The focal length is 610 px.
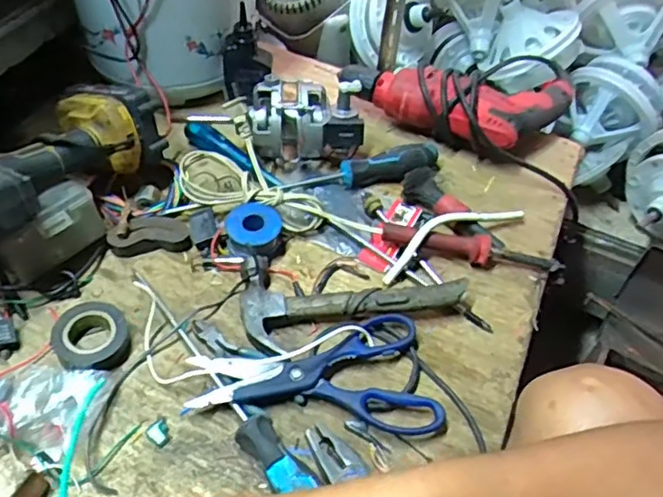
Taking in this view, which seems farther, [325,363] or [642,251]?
[642,251]

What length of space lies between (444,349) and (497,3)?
0.54 metres

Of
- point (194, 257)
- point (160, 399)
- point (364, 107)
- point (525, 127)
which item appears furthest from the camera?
point (364, 107)

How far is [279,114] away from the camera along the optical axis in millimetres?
629

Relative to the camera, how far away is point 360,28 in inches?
33.25

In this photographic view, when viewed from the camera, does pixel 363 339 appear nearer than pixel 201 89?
Yes

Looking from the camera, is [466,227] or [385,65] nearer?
[466,227]

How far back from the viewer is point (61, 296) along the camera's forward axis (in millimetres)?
555

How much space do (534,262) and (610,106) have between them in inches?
14.60

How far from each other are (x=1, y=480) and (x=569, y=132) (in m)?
0.78

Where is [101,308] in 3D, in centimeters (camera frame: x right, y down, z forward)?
(-19.7, 5.2, 52.8)

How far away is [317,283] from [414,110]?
0.787 ft

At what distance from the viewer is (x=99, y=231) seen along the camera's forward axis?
1.913ft

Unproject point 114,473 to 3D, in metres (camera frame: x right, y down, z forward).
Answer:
(-0.163, 0.170, 0.462)

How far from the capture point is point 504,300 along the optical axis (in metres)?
0.59

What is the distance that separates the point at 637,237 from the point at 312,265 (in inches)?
19.28

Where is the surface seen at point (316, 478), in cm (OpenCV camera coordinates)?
(-1.1, 16.6, 44.3)

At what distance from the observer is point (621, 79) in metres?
0.81

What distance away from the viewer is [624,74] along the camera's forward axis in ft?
2.66

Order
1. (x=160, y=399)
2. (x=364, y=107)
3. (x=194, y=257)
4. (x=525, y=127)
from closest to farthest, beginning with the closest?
1. (x=160, y=399)
2. (x=194, y=257)
3. (x=525, y=127)
4. (x=364, y=107)

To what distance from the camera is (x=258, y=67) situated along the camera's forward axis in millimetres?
691

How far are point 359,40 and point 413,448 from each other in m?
0.57

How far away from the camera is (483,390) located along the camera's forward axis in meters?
0.53
